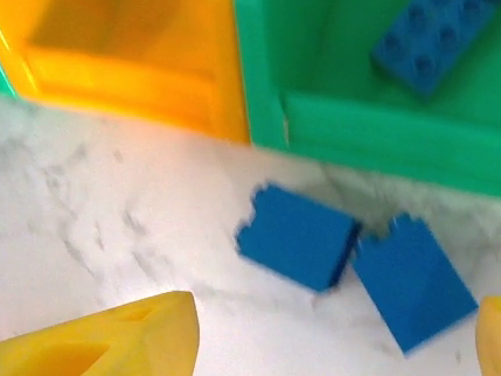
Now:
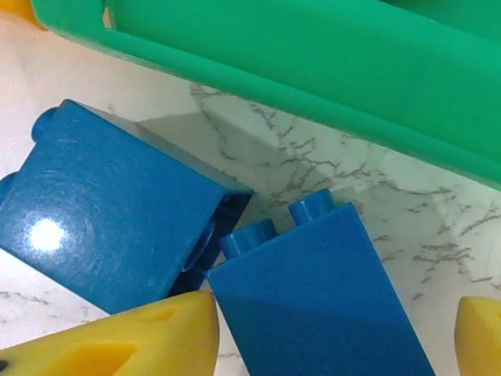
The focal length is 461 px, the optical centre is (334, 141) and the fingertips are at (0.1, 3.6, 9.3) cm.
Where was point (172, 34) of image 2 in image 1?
[318, 141]
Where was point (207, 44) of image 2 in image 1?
[336, 144]
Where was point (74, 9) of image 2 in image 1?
[272, 136]
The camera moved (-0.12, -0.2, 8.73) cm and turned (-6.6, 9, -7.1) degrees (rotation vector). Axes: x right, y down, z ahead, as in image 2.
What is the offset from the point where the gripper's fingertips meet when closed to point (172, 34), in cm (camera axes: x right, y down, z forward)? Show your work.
Same point in image 1: (318, 141)
Lens distortion: small
Without the rotation = (318, 141) rotated by (6.6, -9, 7.1) degrees = (248, 81)
Disparity in x = 248 - 172 = 76 px
Pixels from centre = 248 - 334 = -86 px
Depth = (focal length × move right - pixels from centre × move ahead) / disparity = (461 × (-0.12) - (-86) × 8.73) / 76 = (-55.32 - (-750.78)) / 76 = 695.46 / 76 = 9.2 cm
Right of the camera = (x - centre x) × depth / focal length = (172 - 334) × 9.2 / 461 = -3.2 cm
Down from the camera = (y - centre y) × depth / focal length = (34 - 141) × 9.2 / 461 = -2.1 cm
Offset = (right, down, depth) - fingertips = (-3.2, -2.1, 9.2) - (0.1, 3.6, 9.3) = (-3.3, -5.7, -0.1) cm
Is that point where the fingertips would close? no
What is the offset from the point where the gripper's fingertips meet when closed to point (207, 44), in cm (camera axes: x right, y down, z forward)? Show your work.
Same point in image 1: (336, 144)
Lens distortion: small
Without the rotation = (336, 144) rotated by (6.6, -9, 7.1) degrees = (266, 86)
Disparity in x = 266 - 207 = 59 px
Pixels from centre = 266 - 334 = -68 px
Depth = (focal length × move right - pixels from centre × move ahead) / disparity = (461 × (-0.12) - (-68) × 8.73) / 59 = (-55.32 - (-593.64)) / 59 = 538.32 / 59 = 9.1 cm
Right of the camera = (x - centre x) × depth / focal length = (207 - 334) × 9.1 / 461 = -2.5 cm
Down from the camera = (y - centre y) × depth / focal length = (44 - 141) × 9.1 / 461 = -1.9 cm
Offset = (right, down, depth) - fingertips = (-2.5, -1.9, 9.1) - (0.1, 3.6, 9.3) = (-2.6, -5.5, -0.2) cm
Is that point where the fingertips would close? no
